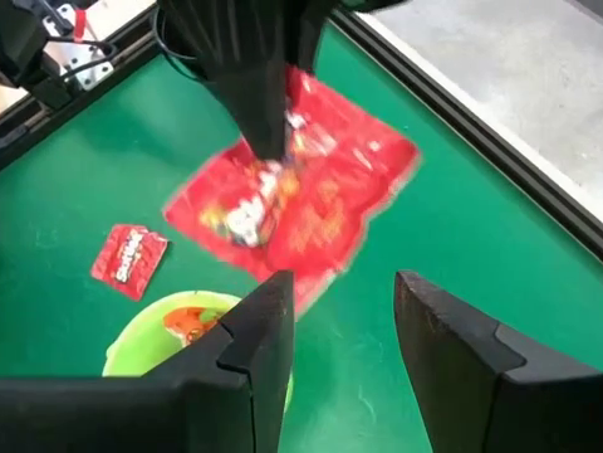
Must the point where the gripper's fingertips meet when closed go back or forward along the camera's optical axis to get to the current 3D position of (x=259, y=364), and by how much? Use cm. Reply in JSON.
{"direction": "back", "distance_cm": 4.4}

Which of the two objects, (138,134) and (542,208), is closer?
(542,208)

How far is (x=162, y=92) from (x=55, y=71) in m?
0.143

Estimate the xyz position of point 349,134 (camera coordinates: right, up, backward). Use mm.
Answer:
(18, 34, -152)

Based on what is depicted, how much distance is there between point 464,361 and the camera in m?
0.068

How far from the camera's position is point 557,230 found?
1.300ft

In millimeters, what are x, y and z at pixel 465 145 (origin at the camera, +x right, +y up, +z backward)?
(183, 90, -448)

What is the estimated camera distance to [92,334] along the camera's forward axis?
18.75 inches

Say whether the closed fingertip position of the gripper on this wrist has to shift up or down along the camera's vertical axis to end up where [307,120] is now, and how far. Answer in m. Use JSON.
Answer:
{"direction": "up", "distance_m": 0.059}

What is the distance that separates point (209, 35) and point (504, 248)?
361mm

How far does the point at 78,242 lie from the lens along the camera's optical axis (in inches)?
20.64

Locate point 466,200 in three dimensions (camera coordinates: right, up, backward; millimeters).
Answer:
(176, 27, -427)

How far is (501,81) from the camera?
1365 millimetres

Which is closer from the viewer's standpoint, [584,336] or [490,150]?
[584,336]

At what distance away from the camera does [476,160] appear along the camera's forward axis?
0.439 meters

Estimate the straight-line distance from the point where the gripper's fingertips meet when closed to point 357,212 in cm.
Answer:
4.9

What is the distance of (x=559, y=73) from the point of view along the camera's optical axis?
1332 millimetres

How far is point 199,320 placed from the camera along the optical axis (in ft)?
1.203

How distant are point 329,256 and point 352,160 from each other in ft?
0.121

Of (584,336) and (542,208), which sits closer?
(584,336)

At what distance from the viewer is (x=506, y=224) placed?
410 mm

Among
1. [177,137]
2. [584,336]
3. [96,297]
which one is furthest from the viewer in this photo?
[177,137]

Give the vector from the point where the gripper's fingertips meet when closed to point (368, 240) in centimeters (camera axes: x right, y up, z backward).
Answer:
(5.8, 0.3, -33.0)

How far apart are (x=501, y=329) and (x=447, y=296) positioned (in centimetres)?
1.7

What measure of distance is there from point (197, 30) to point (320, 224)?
0.083m

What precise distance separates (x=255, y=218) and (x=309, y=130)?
40 millimetres

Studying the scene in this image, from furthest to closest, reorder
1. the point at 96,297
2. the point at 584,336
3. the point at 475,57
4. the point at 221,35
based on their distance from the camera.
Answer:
the point at 475,57
the point at 96,297
the point at 584,336
the point at 221,35
